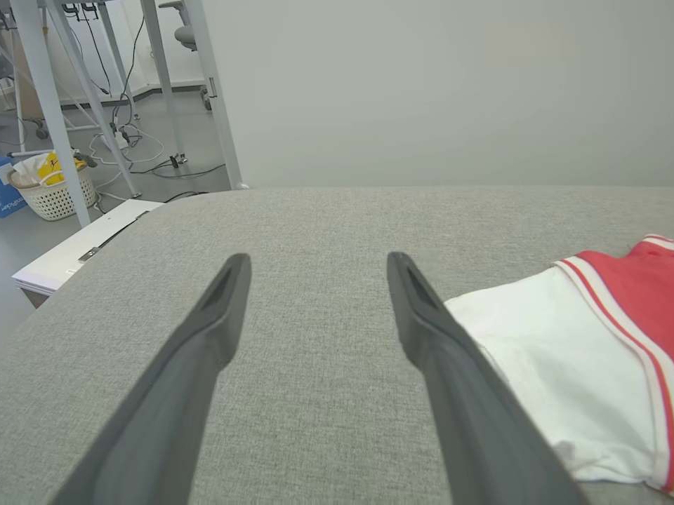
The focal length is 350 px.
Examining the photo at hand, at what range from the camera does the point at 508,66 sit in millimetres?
522

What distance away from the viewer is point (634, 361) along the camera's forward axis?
0.21 m

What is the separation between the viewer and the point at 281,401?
19.8cm

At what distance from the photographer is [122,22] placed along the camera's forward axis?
89.77 inches

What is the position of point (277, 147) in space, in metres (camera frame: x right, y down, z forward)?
(-0.117, -0.207, 0.655)

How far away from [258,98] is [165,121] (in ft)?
6.13

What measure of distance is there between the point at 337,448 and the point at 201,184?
1315mm

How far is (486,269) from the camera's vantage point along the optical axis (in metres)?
0.28

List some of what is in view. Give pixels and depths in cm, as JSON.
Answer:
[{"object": "white basket", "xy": [53, 190], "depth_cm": 108.4}]

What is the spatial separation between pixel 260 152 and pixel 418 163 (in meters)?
0.30

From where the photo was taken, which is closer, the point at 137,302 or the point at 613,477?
the point at 613,477

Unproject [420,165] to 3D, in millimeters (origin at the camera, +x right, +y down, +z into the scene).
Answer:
(151, -160, 639)

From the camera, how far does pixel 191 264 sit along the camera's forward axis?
309mm

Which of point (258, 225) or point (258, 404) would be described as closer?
point (258, 404)

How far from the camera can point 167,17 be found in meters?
2.31

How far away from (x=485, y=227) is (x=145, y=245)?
1.121 feet

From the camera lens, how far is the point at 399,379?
20.6cm

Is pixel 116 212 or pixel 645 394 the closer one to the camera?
pixel 645 394
